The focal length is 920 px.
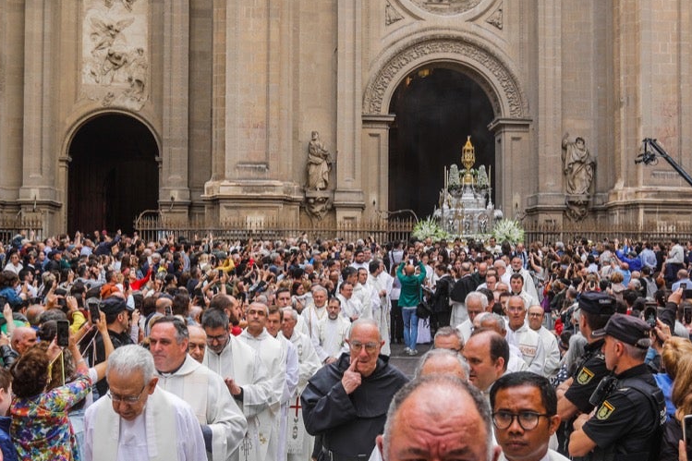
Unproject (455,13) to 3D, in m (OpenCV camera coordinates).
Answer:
(3.64, -7.21, 30.81)

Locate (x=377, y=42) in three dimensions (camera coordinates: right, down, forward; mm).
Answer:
(1040, -6156, 30358)

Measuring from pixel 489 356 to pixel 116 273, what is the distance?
502 inches

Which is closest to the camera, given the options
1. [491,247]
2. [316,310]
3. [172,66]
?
[316,310]

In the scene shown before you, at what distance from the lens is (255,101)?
89.5 feet

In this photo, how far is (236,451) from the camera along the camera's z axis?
286 inches

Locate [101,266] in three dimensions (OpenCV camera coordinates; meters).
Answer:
(-4.97, 0.74, 18.94)

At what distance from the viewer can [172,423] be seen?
534 centimetres

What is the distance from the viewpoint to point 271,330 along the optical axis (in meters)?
9.92

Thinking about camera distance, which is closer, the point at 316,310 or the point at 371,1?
the point at 316,310

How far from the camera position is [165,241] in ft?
76.7

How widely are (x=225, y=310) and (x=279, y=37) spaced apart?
20.2 m

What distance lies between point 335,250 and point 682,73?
13.3 meters

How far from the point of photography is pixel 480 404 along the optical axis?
2563 millimetres

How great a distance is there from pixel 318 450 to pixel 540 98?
24.9 m

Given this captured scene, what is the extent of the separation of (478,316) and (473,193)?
20649 millimetres

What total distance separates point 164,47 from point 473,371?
2570 cm

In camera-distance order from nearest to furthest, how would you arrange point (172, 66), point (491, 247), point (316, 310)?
point (316, 310)
point (491, 247)
point (172, 66)

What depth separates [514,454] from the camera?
12.7 ft

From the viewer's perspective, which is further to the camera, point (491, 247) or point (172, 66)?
point (172, 66)

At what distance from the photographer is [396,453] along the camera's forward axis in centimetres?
247

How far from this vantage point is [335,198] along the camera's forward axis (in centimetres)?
2876

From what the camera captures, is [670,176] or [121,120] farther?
[121,120]
